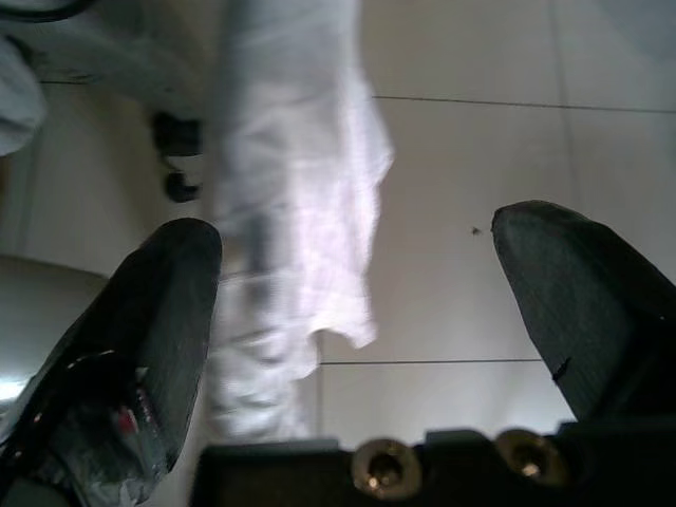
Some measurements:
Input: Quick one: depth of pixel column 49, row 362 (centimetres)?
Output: 5.9 centimeters
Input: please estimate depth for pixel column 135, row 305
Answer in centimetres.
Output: 6.3 centimeters
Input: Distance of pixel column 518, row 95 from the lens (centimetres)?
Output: 88.0 centimeters
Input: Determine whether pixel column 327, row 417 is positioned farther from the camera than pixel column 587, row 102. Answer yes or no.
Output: No
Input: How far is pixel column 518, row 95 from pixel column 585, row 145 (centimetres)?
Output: 17.0 centimeters
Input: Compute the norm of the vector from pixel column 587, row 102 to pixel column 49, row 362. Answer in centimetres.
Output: 103.9 centimeters
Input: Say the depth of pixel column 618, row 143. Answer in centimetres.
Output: 85.0 centimeters
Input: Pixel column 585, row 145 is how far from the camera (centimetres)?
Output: 85.1 centimeters
